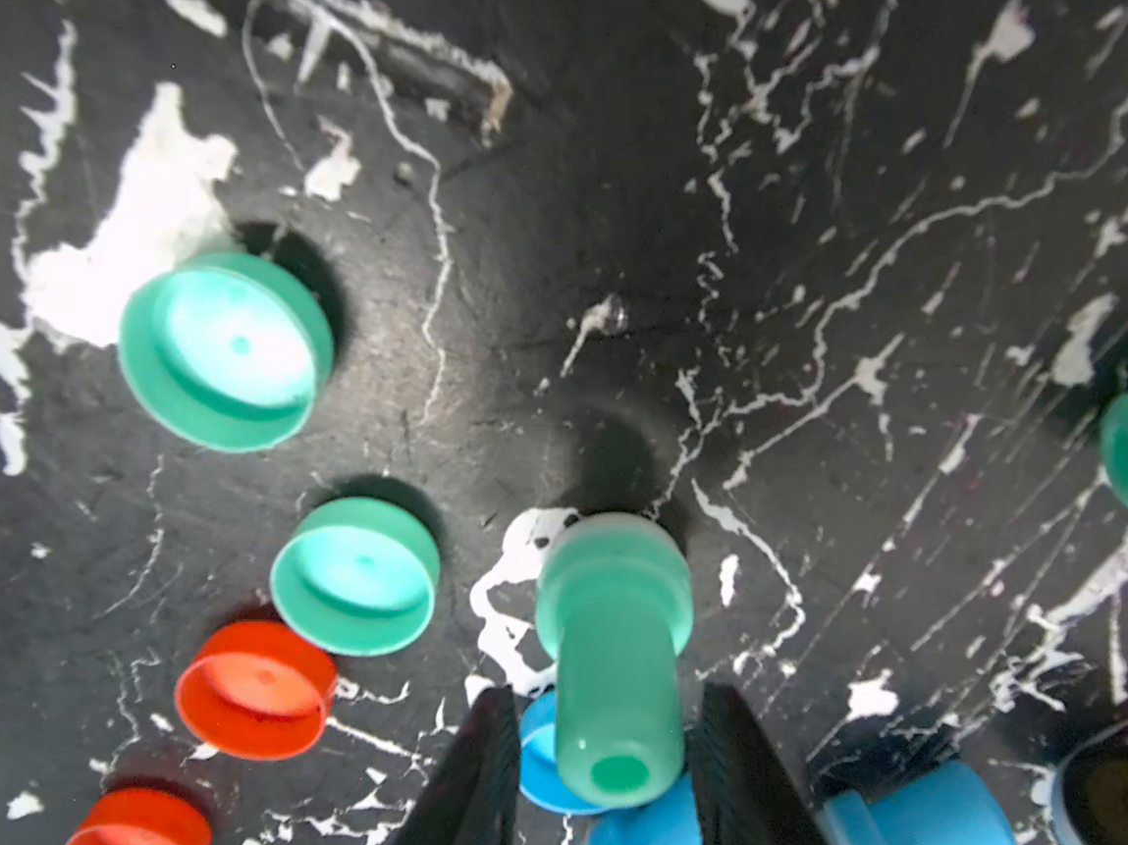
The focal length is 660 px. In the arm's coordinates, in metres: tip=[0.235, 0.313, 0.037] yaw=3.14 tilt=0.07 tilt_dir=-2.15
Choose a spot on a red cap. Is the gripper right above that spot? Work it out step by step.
Red cap: pixel (253, 702)
Where the gripper would land: (613, 585)
Error right in the picture: about -0.069 m
Error up in the picture: about -0.025 m
Picture right, in the arm's axes = (cos(yaw), sin(yaw)) = (cos(3.14), sin(3.14)) = (-1.000, 0.002)
Picture up, in the arm's axes = (-sin(yaw), cos(yaw)) = (-0.002, -1.000)
Move = error right * picture right + error up * picture up = -0.069 * (-1.000, 0.002) + (-0.025) * (-0.002, -1.000) = (0.069, 0.025) m
Goal = tip + move = (0.235, 0.313) + (0.069, 0.025) = (0.304, 0.338) m
Length of the move = sqrt(0.069^2 + 0.025^2) = 0.073 m
Lined up (within 0.02 m)? 0.073 >= 0.02, so no
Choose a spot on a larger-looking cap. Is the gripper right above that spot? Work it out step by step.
Larger-looking cap: pixel (225, 348)
Where the gripper would land: (613, 585)
Error right in the picture: about -0.057 m
Error up in the picture: about 0.046 m
Picture right, in the arm's axes = (cos(yaw), sin(yaw)) = (cos(3.14), sin(3.14)) = (-1.000, 0.002)
Picture up, in the arm's axes = (-sin(yaw), cos(yaw)) = (-0.002, -1.000)
Move = error right * picture right + error up * picture up = -0.057 * (-1.000, 0.002) + 0.046 * (-0.002, -1.000) = (0.057, -0.046) m
Goal = tip + move = (0.235, 0.313) + (0.057, -0.046) = (0.292, 0.267) m
Length of the move = sqrt(0.057^2 + (-0.046)^2) = 0.073 m
Lined up (within 0.02 m)? 0.073 >= 0.02, so no
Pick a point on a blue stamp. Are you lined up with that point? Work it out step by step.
Blue stamp: pixel (925, 834)
Where the gripper would land: (613, 585)
Error right in the picture: about 0.060 m
Error up in the picture: about -0.047 m
Picture right, in the arm's axes = (cos(yaw), sin(yaw)) = (cos(3.14), sin(3.14)) = (-1.000, 0.002)
Picture up, in the arm's axes = (-sin(yaw), cos(yaw)) = (-0.002, -1.000)
Move = error right * picture right + error up * picture up = 0.060 * (-1.000, 0.002) + (-0.047) * (-0.002, -1.000) = (-0.060, 0.047) m
Goal = tip + move = (0.235, 0.313) + (-0.060, 0.047) = (0.175, 0.360) m
Length of the move = sqrt((-0.060)^2 + 0.047^2) = 0.076 m
Lined up (within 0.02 m)? 0.076 >= 0.02, so no
